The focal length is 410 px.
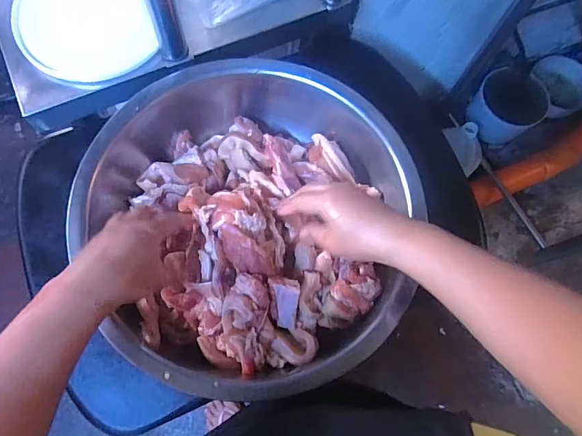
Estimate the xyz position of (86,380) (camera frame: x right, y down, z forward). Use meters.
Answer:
(-0.262, 0.207, 0.507)

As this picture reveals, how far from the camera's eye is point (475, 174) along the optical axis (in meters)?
1.12

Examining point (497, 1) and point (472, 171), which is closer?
point (497, 1)

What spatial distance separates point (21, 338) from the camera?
0.27 meters

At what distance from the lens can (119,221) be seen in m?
0.40

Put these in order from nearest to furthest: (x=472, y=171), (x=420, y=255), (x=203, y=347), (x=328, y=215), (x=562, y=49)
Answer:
(x=420, y=255) < (x=328, y=215) < (x=203, y=347) < (x=472, y=171) < (x=562, y=49)

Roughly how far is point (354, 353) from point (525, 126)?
45.35 inches

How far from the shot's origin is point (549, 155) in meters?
1.21

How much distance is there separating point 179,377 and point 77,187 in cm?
23.6

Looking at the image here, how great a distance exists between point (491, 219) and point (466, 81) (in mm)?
404

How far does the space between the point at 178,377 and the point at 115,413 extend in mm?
169

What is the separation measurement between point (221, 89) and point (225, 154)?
0.11 m

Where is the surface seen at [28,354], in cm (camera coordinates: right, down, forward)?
(-18.1, 9.4, 27.2)

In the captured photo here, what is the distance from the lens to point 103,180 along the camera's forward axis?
20.71 inches

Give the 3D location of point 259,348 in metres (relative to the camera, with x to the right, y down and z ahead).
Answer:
(-0.034, 0.139, 0.431)

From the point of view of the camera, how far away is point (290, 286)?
434 mm

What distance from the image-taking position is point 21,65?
0.54 meters

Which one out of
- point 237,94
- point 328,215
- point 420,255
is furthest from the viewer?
point 237,94

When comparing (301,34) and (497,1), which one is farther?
(497,1)

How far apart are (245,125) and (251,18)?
0.621 feet

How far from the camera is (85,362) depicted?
51.6cm

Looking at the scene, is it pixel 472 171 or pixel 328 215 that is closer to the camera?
pixel 328 215

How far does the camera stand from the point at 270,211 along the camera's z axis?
0.48 metres
